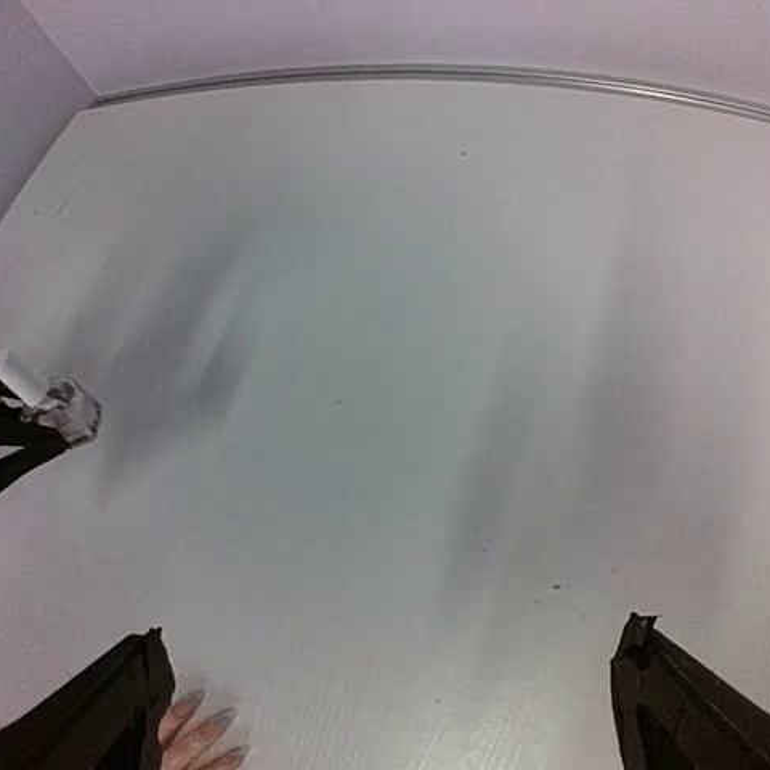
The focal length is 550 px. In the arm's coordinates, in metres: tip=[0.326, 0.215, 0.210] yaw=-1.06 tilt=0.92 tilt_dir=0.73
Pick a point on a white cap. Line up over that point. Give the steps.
White cap: at (8, 369)
Where the gripper would land: (506, 632)
Gap right in the image ≈ -0.207 m
Gap up in the image ≈ 0.111 m
Image right, in the arm's axes = (cos(yaw), sin(yaw)) = (cos(-1.06), sin(-1.06)) = (0.489, -0.872)
Image up, in the arm's axes = (-sin(yaw), cos(yaw)) = (0.872, 0.489)
Move = gap right × image right + gap up × image up = -0.207 × (0.489, -0.872) + 0.111 × (0.872, 0.489) = (-0.004, 0.235) m
New position = tip + move = (0.326, 0.215) + (-0.004, 0.235) = (0.322, 0.450) m
Length of the move = √((-0.004)² + 0.235²) = 0.235 m
Lined up before moving (within 0.02 m)? 0.235 ≥ 0.02, so no
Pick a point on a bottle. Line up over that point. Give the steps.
Bottle: at (55, 401)
Where the gripper would land: (506, 632)
Gap right in the image ≈ -0.190 m
Gap up in the image ≈ 0.100 m
Image right, in the arm's axes = (cos(yaw), sin(yaw)) = (cos(-1.06), sin(-1.06)) = (0.489, -0.872)
Image up, in the arm's axes = (-sin(yaw), cos(yaw)) = (0.872, 0.489)
Move = gap right × image right + gap up × image up = -0.190 × (0.489, -0.872) + 0.100 × (0.872, 0.489) = (-0.006, 0.215) m
New position = tip + move = (0.326, 0.215) + (-0.006, 0.215) = (0.320, 0.430) m
Length of the move = √((-0.006)² + 0.215²) = 0.215 m
Lined up before moving (within 0.02 m)? 0.215 ≥ 0.02, so no
